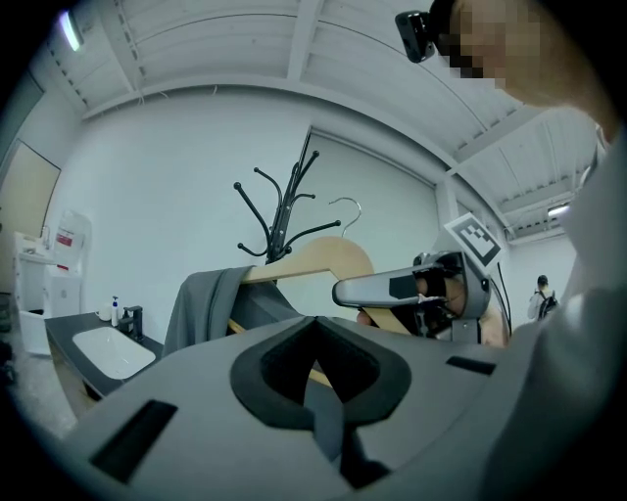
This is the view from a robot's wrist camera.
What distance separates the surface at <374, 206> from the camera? about 117.1 centimeters
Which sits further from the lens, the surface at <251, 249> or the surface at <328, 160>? the surface at <328, 160>
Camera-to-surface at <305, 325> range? about 9.5 centimeters
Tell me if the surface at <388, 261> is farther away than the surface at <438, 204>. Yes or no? no
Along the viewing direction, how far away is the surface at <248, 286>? about 18.6 centimeters
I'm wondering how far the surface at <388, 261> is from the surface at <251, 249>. about 100.1 centimeters
